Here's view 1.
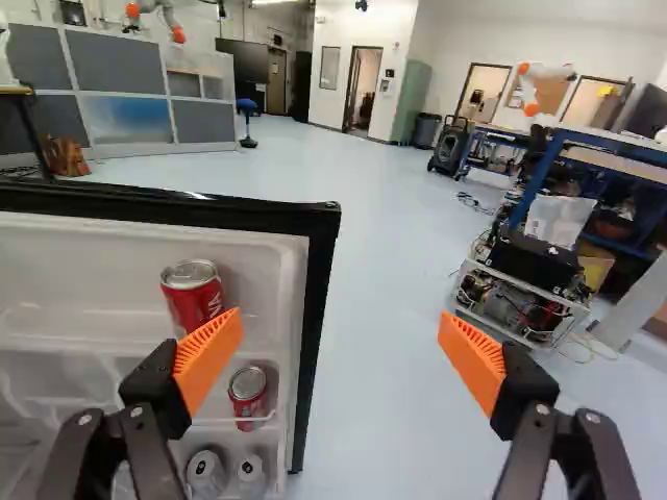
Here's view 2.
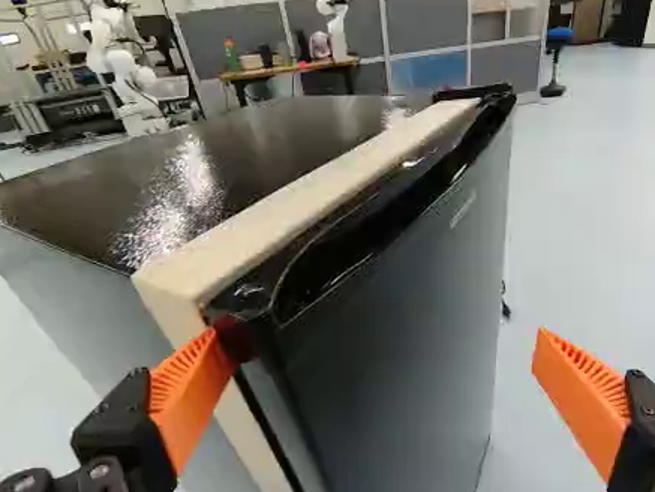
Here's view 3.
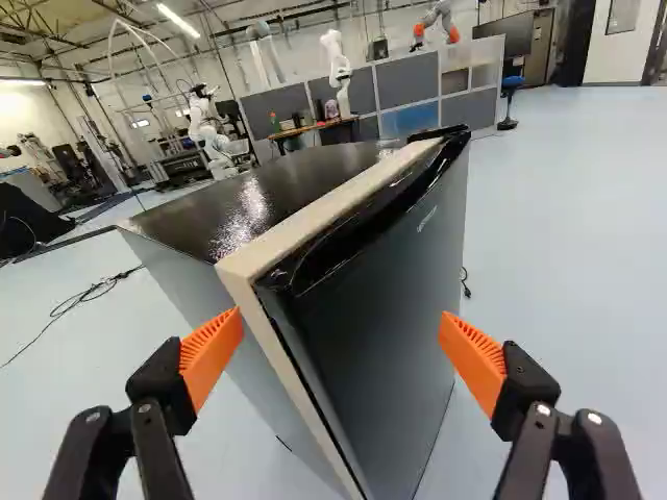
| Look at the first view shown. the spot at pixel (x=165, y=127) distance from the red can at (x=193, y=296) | 392 cm. |
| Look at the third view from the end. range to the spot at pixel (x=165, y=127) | 309 cm. |
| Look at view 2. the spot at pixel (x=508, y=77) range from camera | 360 cm. |
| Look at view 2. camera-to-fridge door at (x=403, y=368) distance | 28 cm. |
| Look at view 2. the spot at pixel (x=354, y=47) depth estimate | 335 cm. |
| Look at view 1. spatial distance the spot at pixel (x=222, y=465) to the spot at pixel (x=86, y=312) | 48 cm. |
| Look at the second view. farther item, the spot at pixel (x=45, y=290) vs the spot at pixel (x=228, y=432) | The spot at pixel (x=45, y=290). |
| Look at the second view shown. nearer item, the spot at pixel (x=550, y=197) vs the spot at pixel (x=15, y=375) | The spot at pixel (x=15, y=375). |
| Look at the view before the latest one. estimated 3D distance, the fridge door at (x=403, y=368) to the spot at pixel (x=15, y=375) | 160 cm. |
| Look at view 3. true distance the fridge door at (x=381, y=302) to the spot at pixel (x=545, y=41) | 1050 cm. |
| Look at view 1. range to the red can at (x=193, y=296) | 26 cm. |
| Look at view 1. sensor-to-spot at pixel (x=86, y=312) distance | 31 cm. |
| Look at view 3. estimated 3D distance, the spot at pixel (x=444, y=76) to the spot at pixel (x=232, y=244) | 413 cm. |
